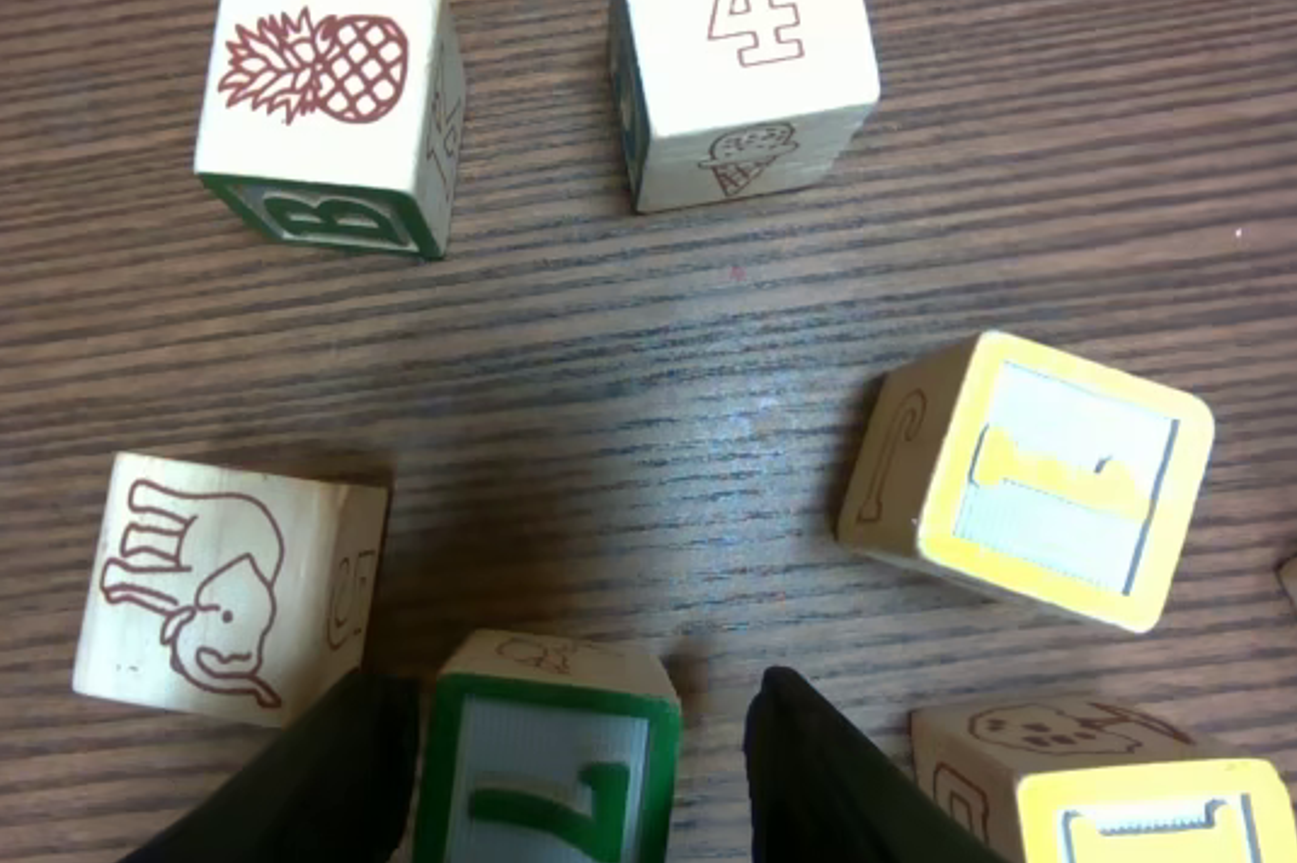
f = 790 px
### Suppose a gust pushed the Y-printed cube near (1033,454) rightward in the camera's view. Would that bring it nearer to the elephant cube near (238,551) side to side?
no

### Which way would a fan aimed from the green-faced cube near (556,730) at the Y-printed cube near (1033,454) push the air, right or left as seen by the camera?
right

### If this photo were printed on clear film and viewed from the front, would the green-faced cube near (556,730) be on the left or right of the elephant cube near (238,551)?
right

